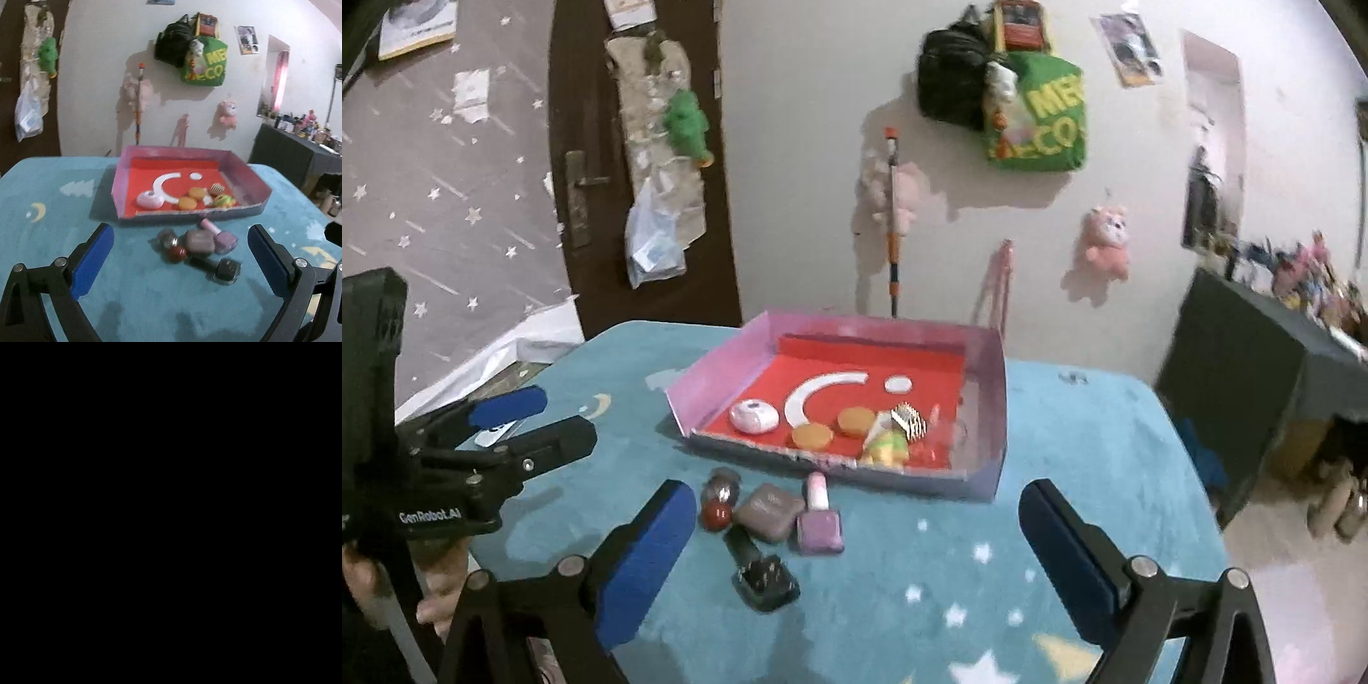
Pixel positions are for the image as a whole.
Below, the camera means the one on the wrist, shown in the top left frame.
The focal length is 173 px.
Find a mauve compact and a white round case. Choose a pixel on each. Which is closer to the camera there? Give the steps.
Mauve compact: at (199, 241), depth ≈ 26.2 cm
White round case: at (149, 198), depth ≈ 32.4 cm
Depths: 26.2 < 32.4
Answer: mauve compact
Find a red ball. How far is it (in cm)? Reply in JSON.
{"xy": [177, 252], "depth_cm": 23.5}
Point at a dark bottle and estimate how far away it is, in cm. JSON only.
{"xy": [226, 270], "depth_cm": 21.5}
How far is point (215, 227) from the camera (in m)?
0.296
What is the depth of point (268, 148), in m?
1.413
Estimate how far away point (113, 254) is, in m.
0.235
